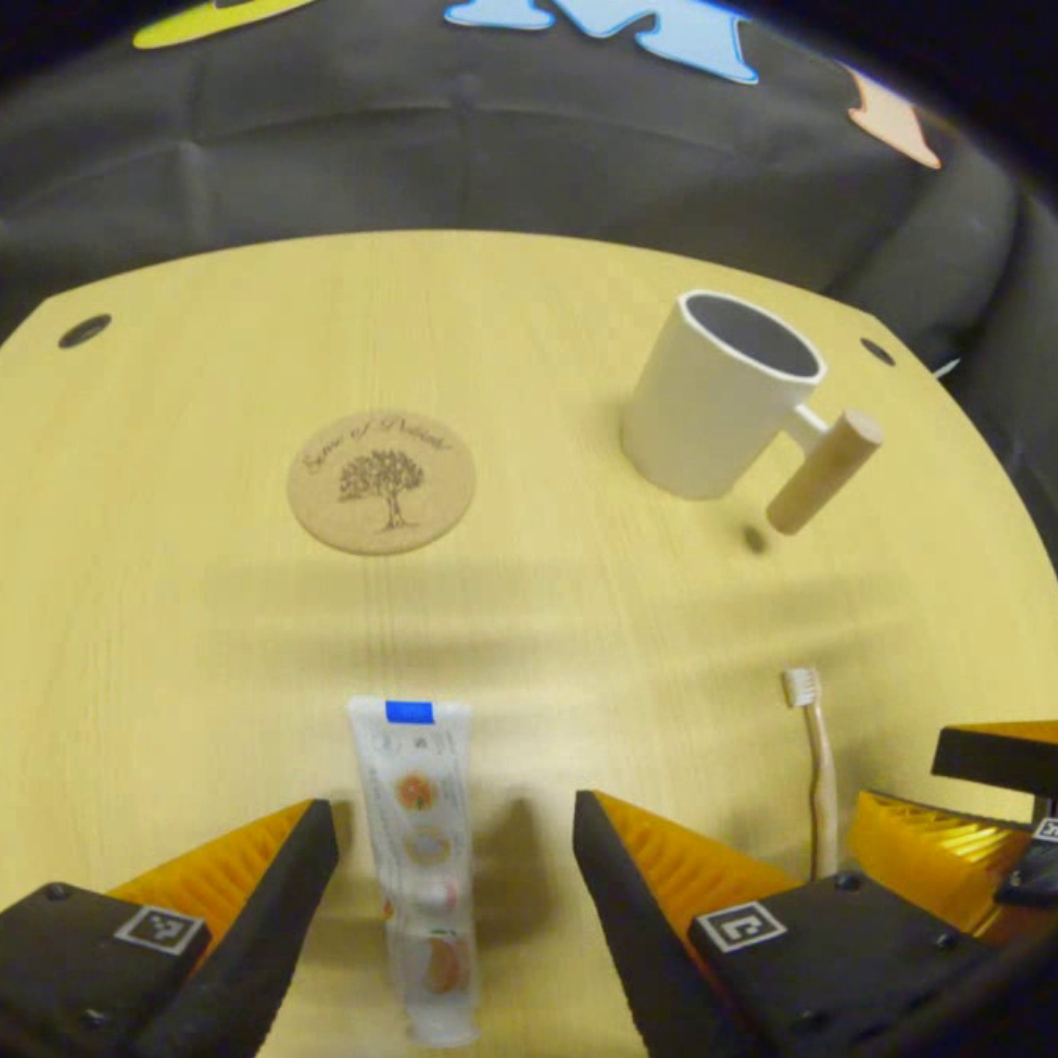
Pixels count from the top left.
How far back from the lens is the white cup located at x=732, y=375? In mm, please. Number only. 189
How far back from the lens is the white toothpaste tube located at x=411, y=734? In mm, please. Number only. 190
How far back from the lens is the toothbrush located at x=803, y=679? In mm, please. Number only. 213
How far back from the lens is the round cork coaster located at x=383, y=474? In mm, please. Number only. 257
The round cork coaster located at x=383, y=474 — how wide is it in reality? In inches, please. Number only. 3.9
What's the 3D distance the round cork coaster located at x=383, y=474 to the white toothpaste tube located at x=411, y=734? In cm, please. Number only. 14.9
